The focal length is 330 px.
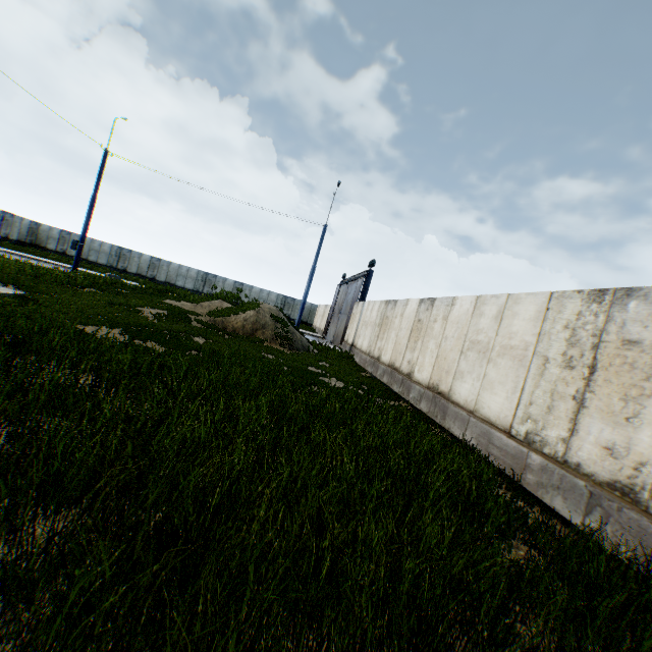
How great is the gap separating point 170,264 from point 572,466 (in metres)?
46.3

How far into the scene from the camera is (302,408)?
19.5 ft

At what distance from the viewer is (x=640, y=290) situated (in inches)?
190

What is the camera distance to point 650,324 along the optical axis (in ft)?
15.0

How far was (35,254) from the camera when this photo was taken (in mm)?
30531

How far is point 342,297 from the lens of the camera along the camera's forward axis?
29578 millimetres

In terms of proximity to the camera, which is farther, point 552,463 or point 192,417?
point 552,463

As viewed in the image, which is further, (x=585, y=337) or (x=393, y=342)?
(x=393, y=342)

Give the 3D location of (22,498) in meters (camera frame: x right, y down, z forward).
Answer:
(-2.00, 1.14, 2.15)

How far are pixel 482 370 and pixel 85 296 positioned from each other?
1298cm

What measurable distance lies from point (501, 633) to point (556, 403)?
4.33 meters

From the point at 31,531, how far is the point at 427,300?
1136 centimetres

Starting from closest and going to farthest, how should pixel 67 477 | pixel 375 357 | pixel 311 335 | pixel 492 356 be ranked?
1. pixel 67 477
2. pixel 492 356
3. pixel 375 357
4. pixel 311 335

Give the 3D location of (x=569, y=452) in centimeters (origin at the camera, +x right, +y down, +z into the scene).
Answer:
(386, 201, 516)

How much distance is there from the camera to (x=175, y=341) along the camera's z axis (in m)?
9.60

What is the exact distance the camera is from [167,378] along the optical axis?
555 centimetres

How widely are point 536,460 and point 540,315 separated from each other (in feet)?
9.10

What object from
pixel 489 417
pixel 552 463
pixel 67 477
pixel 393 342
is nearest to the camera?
pixel 67 477

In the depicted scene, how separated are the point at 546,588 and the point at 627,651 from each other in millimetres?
619

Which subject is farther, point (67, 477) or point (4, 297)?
point (4, 297)

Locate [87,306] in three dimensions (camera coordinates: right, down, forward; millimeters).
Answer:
(-7477, -622, 10203)

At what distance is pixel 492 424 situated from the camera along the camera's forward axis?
696cm

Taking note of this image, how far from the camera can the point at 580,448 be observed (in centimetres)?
503
